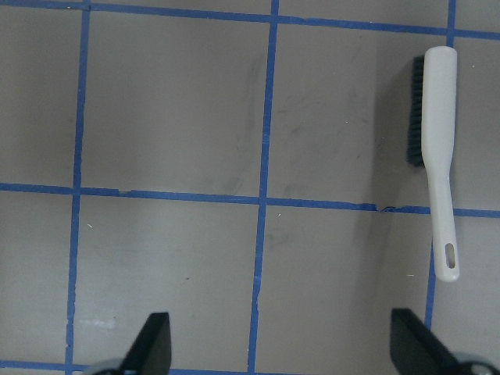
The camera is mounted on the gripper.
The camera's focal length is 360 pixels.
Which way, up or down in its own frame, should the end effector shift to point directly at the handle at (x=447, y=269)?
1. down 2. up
1
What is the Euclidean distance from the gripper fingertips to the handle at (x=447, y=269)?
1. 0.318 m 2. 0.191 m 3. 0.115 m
1
